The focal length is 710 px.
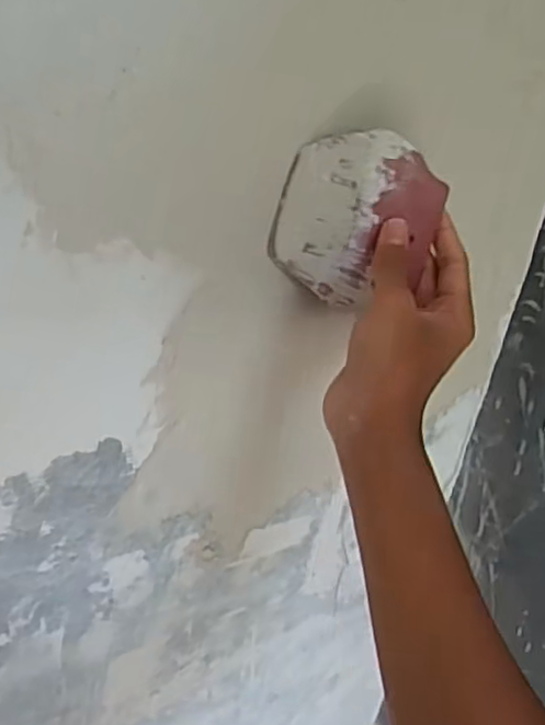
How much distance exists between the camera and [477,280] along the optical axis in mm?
550

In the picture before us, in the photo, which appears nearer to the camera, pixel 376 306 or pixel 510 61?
pixel 376 306

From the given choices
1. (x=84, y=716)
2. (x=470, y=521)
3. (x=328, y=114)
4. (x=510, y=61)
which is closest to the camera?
(x=328, y=114)

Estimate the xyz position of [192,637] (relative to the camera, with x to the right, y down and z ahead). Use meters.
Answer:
(-0.063, 0.215, 0.544)

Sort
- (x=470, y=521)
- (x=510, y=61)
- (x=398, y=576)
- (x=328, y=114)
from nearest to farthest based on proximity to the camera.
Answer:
(x=398, y=576) < (x=328, y=114) < (x=510, y=61) < (x=470, y=521)

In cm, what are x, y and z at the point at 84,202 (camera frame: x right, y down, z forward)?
(-9.3, -7.9, 34.5)

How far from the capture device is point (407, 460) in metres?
0.371

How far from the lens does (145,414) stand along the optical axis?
42.5cm

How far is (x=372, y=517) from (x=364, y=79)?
24.6cm

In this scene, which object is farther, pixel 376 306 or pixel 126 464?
pixel 126 464

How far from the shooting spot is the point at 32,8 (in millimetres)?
293

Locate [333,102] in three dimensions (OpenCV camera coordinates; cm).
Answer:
(3.4, -14.6, 40.5)

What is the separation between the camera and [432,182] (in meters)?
0.422

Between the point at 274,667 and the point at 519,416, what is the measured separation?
13.55 inches

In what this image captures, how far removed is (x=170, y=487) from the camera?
46.3cm

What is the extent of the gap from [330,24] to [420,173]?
9.6cm

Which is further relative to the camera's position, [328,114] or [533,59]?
[533,59]

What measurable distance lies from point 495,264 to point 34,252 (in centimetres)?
35.3

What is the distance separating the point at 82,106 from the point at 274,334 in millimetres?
181

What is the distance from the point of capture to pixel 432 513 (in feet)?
1.200

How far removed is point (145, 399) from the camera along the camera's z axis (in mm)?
420

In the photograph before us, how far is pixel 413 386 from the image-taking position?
387 millimetres

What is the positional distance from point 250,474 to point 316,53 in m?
0.275
